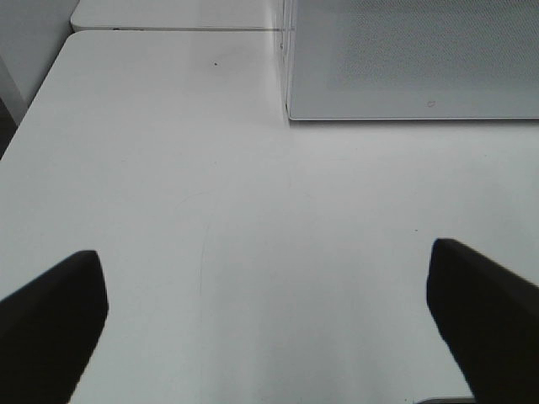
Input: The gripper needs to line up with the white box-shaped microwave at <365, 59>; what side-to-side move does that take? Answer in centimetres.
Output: Just about 11.5cm right.
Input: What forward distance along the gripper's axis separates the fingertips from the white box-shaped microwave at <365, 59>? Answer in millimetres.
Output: About 382mm along the axis.
